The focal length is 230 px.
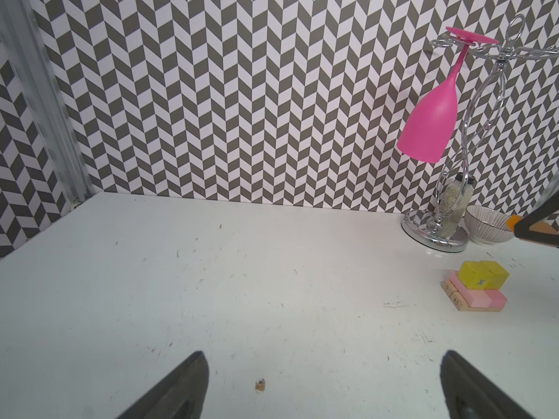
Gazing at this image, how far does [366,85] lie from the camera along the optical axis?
491 millimetres

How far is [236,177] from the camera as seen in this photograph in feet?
1.85

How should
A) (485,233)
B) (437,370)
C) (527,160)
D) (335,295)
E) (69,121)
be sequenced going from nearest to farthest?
(437,370) < (335,295) < (485,233) < (69,121) < (527,160)

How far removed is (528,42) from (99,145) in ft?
2.98

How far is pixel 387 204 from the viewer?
607 millimetres

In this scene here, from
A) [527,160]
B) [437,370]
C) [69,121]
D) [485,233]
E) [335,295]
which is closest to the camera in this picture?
[437,370]

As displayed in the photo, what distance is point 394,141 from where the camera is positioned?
1.766 feet

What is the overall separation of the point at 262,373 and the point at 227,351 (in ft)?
0.15

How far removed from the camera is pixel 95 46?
1.539 ft

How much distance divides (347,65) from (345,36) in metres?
0.04

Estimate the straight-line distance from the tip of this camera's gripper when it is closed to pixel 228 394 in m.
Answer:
0.18

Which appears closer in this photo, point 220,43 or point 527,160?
point 220,43

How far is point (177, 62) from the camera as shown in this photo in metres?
0.47

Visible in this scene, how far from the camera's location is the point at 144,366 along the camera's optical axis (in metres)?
0.24

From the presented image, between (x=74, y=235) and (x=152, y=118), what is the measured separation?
0.23 metres

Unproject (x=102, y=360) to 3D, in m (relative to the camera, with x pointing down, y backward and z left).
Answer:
(0.136, -0.248, 0.165)

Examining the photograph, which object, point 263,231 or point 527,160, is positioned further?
point 527,160

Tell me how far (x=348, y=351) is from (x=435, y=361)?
4.18 inches

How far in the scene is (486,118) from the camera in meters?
0.52

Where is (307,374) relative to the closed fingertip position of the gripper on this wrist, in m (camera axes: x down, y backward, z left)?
(0.102, -0.143, -0.014)

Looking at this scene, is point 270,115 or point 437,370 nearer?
point 437,370

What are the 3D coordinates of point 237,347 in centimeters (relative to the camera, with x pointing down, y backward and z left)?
(14.2, -25.7, 4.4)

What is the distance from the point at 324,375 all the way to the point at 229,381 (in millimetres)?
94

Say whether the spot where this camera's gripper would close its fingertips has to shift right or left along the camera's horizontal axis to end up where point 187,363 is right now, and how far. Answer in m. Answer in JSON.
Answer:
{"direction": "left", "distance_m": 0.048}

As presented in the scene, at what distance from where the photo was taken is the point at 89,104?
508mm

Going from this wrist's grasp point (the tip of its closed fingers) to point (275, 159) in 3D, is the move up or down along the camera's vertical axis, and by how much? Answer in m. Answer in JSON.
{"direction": "up", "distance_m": 0.161}

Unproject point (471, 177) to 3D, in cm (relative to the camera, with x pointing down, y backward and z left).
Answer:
(-8.0, -53.2, -48.9)
